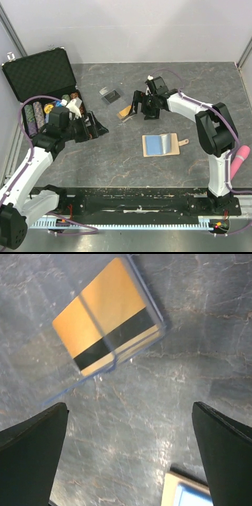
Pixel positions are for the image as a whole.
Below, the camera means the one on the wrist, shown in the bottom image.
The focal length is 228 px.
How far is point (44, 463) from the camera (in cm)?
10.8
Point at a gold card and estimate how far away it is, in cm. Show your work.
Location: (107, 315)
Endpoints: (87, 285), (128, 357)
Span in pixels = √((128 − 87)² + (357 − 285)²) = 83 px
True span ≈ 6.0 cm
Distance = focal length × true span / span in pixels = 228 × 6.0 / 83 = 16.5 cm
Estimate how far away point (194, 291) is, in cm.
13.6
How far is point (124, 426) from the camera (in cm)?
21.8
